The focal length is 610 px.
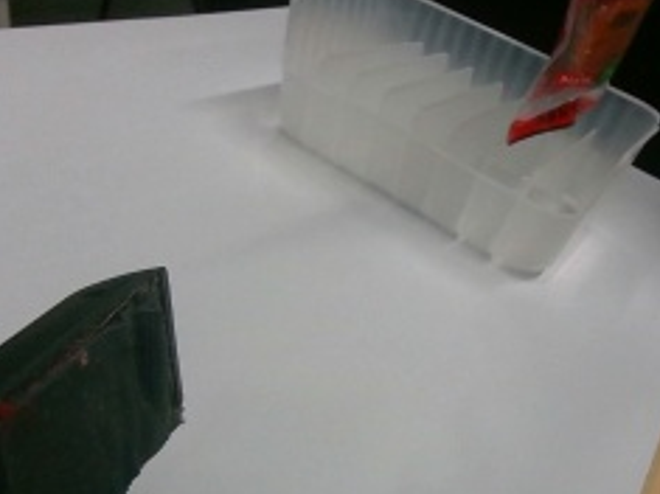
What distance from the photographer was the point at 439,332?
302mm

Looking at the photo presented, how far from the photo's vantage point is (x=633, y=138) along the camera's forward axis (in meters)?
0.39

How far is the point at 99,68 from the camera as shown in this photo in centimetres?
45.3

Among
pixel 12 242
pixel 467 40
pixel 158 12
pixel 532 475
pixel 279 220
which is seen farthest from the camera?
pixel 158 12

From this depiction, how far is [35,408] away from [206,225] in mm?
272

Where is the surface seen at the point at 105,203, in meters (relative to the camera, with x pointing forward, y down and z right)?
(0.329, -0.022, -0.113)

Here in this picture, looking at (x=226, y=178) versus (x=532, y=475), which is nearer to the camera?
(x=532, y=475)

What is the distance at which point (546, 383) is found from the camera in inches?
11.38

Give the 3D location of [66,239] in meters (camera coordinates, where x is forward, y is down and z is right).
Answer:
(0.300, -0.003, -0.121)

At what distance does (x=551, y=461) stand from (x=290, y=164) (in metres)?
0.24

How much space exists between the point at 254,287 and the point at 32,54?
26.6 centimetres

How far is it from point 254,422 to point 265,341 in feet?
0.15

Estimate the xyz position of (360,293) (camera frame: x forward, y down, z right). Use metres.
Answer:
(0.314, 0.024, 0.017)

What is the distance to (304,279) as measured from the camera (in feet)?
1.03

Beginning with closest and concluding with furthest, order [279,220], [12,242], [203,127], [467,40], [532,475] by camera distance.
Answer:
[532,475] → [12,242] → [279,220] → [203,127] → [467,40]

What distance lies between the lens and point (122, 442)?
7.9 centimetres

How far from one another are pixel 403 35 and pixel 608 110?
0.558ft

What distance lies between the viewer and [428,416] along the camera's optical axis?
25.7 cm

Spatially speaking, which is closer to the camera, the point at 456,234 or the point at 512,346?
the point at 512,346

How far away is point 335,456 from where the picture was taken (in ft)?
0.76

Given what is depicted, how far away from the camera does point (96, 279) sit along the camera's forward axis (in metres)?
0.28

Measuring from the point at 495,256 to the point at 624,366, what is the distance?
3.84 inches
